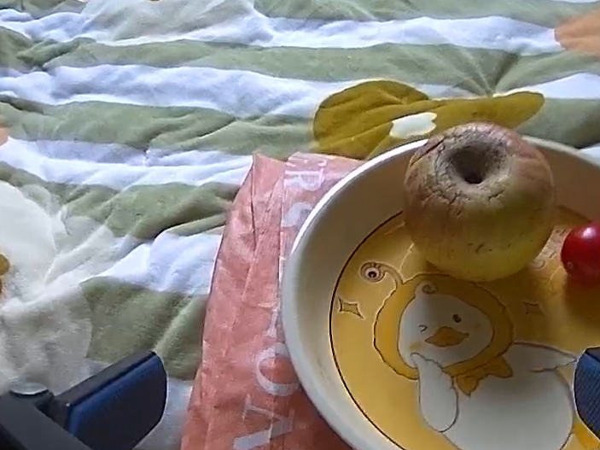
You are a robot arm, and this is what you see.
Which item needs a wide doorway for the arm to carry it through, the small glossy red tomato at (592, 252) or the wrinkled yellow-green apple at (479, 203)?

The wrinkled yellow-green apple

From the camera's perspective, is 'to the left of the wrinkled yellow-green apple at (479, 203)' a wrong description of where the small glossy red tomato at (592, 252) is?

Yes

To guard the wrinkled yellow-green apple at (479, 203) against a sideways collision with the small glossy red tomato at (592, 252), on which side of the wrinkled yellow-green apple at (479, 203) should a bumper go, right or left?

Right

